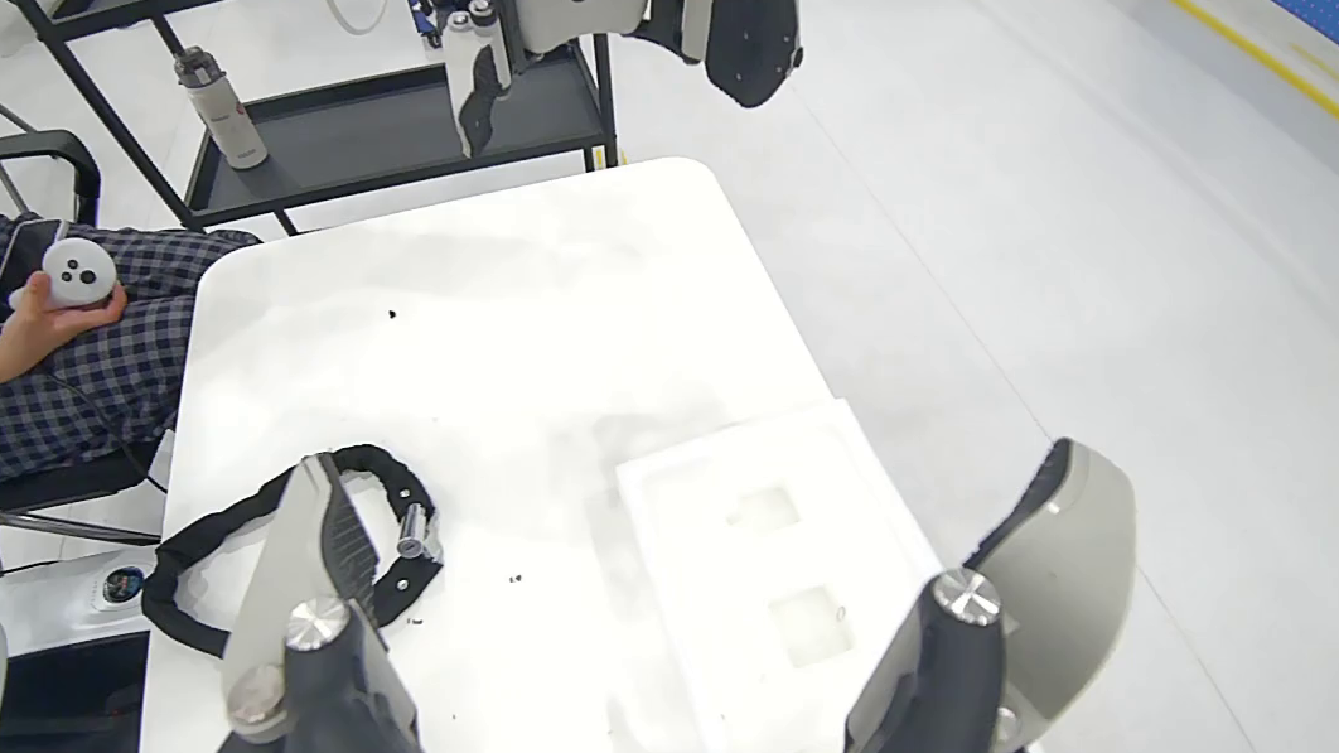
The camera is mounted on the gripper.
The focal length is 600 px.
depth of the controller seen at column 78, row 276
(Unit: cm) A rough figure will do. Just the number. 62
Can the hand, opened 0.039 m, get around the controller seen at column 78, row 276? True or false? false
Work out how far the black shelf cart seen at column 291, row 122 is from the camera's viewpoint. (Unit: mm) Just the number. 1094
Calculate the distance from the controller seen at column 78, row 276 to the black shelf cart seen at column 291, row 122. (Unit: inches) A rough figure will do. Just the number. 25
